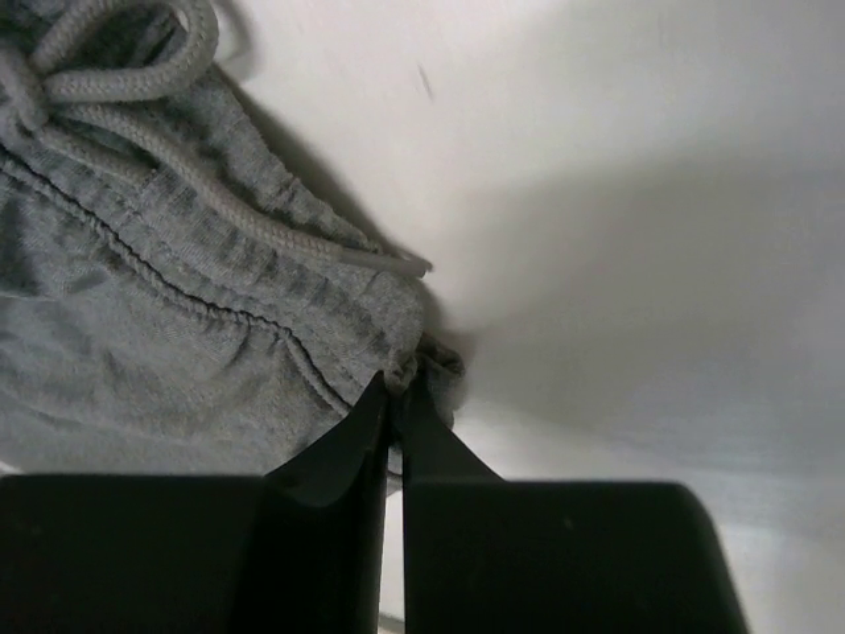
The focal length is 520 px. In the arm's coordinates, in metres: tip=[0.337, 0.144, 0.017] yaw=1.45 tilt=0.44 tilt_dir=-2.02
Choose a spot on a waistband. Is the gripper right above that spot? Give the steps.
Waistband: pixel (429, 362)
Where the gripper would land: (412, 364)
Gap right in the image ≈ 0.008 m
Gap up in the image ≈ 0.012 m
Image right, in the arm's axes = (cos(yaw), sin(yaw)) = (cos(1.45), sin(1.45)) = (0.121, 0.993)
Image up, in the arm's axes = (-sin(yaw), cos(yaw)) = (-0.993, 0.121)
Move = gap right × image right + gap up × image up = 0.008 × (0.121, 0.993) + 0.012 × (-0.993, 0.121) = (-0.011, 0.009) m
Goal = tip + move = (0.337, 0.144) + (-0.011, 0.009) = (0.326, 0.153) m
Length of the move = √((-0.011)² + 0.009²) = 0.014 m
Lined up (within 0.02 m)? 0.014 < 0.02, so yes
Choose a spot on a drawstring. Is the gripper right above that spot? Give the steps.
Drawstring: pixel (118, 86)
Where the gripper would land: (412, 364)
Gap right in the image ≈ -0.062 m
Gap up in the image ≈ 0.076 m
Image right, in the arm's axes = (cos(yaw), sin(yaw)) = (cos(1.45), sin(1.45)) = (0.121, 0.993)
Image up, in the arm's axes = (-sin(yaw), cos(yaw)) = (-0.993, 0.121)
Move = gap right × image right + gap up × image up = -0.062 × (0.121, 0.993) + 0.076 × (-0.993, 0.121) = (-0.083, -0.052) m
Goal = tip + move = (0.337, 0.144) + (-0.083, -0.052) = (0.254, 0.092) m
Length of the move = √((-0.083)² + (-0.052)²) = 0.098 m
Lined up (within 0.02 m)? 0.098 ≥ 0.02, so no
